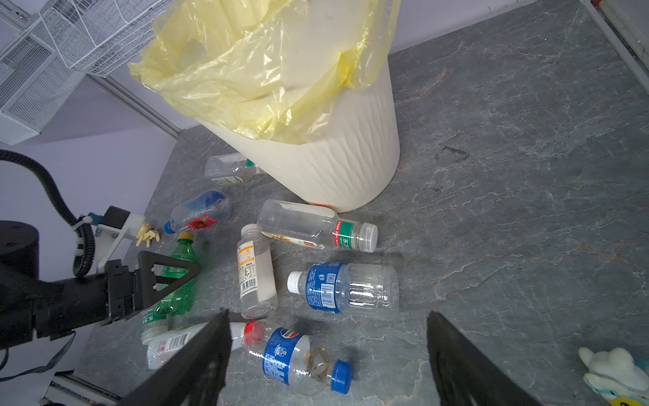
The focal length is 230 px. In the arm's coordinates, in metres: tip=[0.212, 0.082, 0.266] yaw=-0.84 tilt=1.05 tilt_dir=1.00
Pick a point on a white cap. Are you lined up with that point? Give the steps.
White cap: at (368, 235)
Where the gripper would land if it went straight down: (408, 331)
Offset right in the picture ≈ -0.030 m
Offset up in the picture ≈ 0.113 m
Picture right, in the arm's axes = (cos(yaw), sin(yaw)) = (cos(-0.84), sin(-0.84)) = (0.667, -0.745)
Picture up, in the arm's axes = (-sin(yaw), cos(yaw)) = (0.745, 0.667)
Move = offset right × picture right + offset up × picture up = -0.030 × (0.667, -0.745) + 0.113 × (0.745, 0.667) = (0.064, 0.098) m
New position = tip + move = (0.212, 0.082) + (0.064, 0.098) = (0.276, 0.180) m
Distance to move = √(0.064² + 0.098²) = 0.117 m
Lined up (within 0.02 m)? 0.117 ≥ 0.02, so no
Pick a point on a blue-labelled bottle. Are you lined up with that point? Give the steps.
Blue-labelled bottle: at (357, 289)
Where the gripper would land if it went straight down: (408, 331)
Offset right in the picture ≈ -0.046 m
Offset up in the picture ≈ 0.042 m
Picture right, in the arm's axes = (cos(yaw), sin(yaw)) = (cos(-0.84), sin(-0.84)) = (0.667, -0.745)
Picture up, in the arm's axes = (-sin(yaw), cos(yaw)) = (0.745, 0.667)
Move = offset right × picture right + offset up × picture up = -0.046 × (0.667, -0.745) + 0.042 × (0.745, 0.667) = (0.001, 0.062) m
New position = tip + move = (0.212, 0.082) + (0.001, 0.062) = (0.213, 0.144) m
Distance to move = √(0.001² + 0.062²) = 0.062 m
Lined up (within 0.02 m)? 0.062 ≥ 0.02, so no
